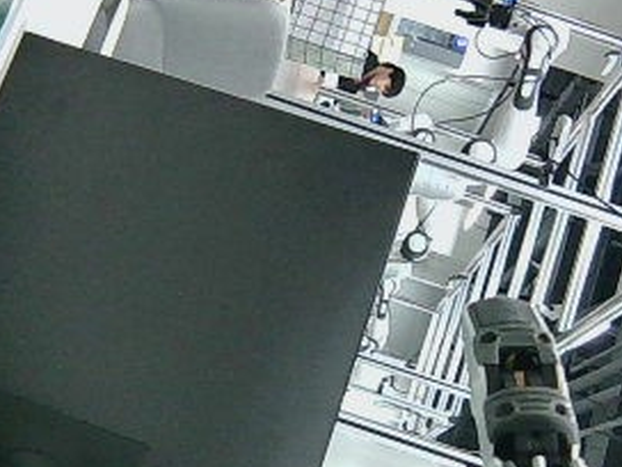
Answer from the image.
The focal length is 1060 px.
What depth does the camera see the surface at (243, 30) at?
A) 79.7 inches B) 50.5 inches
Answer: A
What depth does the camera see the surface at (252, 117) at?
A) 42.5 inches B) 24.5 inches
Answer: B
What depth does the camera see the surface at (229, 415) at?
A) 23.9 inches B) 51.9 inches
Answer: A
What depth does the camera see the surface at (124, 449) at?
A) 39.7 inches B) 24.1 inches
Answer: B
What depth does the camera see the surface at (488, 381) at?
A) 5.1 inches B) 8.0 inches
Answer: B
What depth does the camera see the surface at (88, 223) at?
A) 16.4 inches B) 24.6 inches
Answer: B
